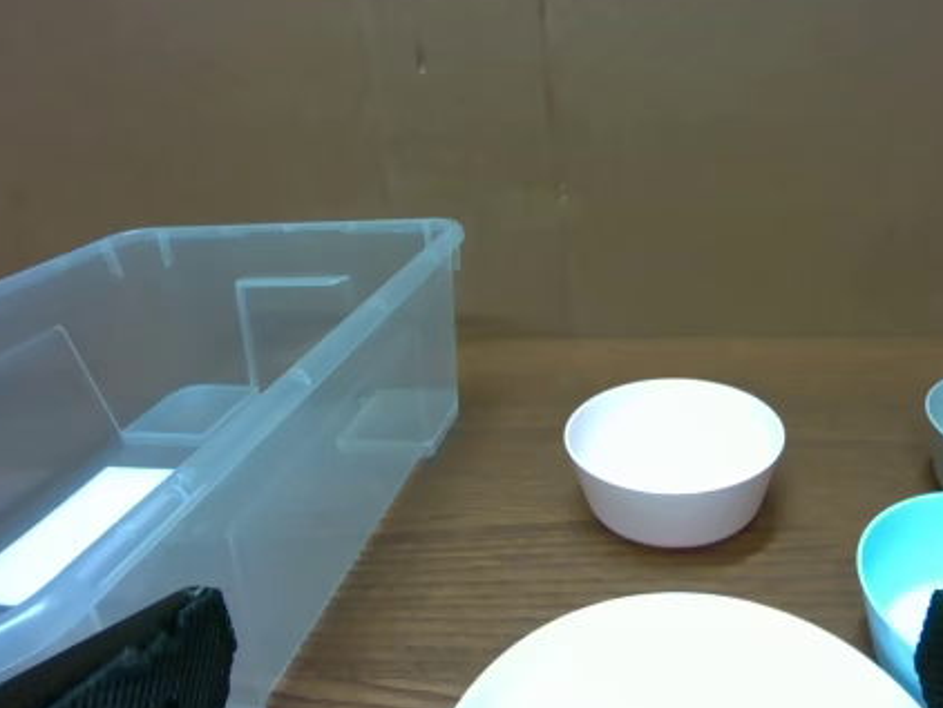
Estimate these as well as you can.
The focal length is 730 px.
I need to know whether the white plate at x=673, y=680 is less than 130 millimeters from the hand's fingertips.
No
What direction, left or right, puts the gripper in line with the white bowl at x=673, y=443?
right
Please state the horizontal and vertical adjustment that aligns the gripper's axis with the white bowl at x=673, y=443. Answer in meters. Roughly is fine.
right: 0.06 and down: 0.16
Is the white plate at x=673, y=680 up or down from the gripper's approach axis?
down
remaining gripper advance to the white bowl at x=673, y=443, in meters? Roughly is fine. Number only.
0.31
